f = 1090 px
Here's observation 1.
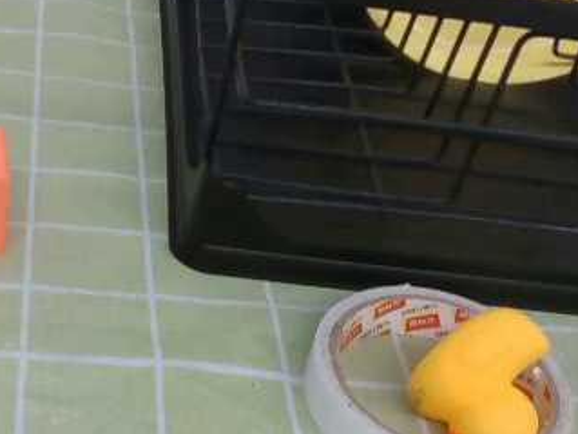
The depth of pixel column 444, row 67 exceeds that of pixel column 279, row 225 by 4.6 in.
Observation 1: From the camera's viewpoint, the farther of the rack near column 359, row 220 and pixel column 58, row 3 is pixel column 58, row 3.
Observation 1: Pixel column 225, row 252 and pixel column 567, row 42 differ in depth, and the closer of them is pixel column 225, row 252.
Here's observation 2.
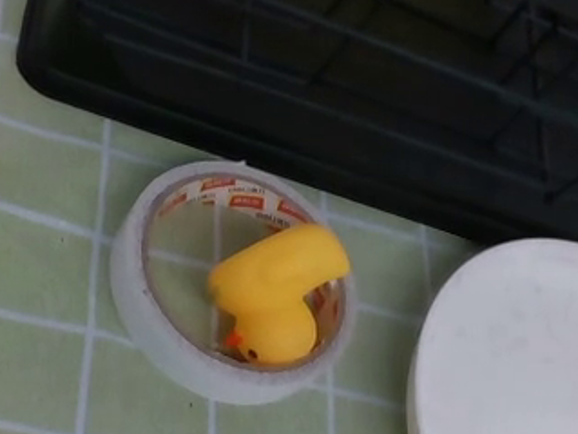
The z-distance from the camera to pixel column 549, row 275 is 20.1 in.
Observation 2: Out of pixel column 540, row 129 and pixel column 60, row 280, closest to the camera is pixel column 60, row 280.
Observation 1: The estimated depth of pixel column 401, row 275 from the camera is 18.6 in.
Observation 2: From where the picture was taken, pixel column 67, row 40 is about 16.9 in away.
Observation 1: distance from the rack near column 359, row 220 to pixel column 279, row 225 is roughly 1.3 in
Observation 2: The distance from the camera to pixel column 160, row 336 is 15.2 in.
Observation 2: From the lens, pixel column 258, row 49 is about 18.8 in away.
